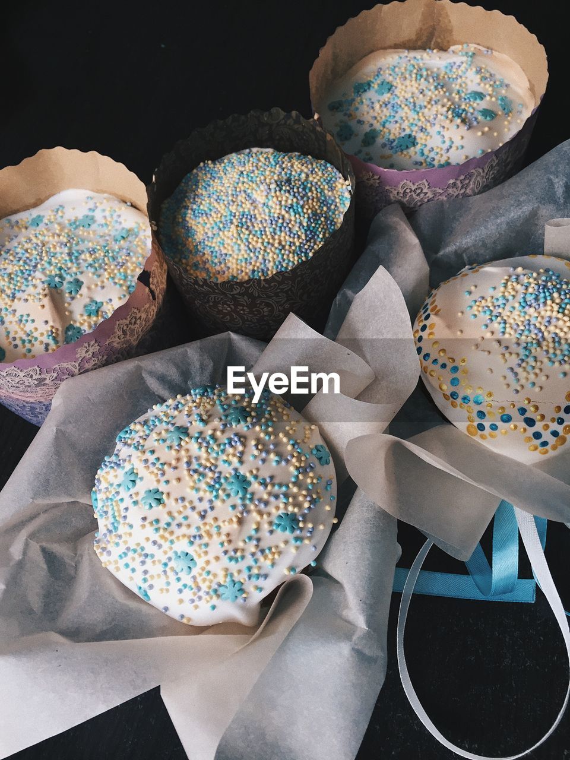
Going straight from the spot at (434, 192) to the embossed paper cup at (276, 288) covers 9.3 cm.
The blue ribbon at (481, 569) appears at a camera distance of 48.2 cm.
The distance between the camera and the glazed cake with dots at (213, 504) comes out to 45.6 cm.
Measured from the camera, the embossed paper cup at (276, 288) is 49.4 cm away.
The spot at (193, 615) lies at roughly 45.7 cm from the camera.
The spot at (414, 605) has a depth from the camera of 48.2 cm.
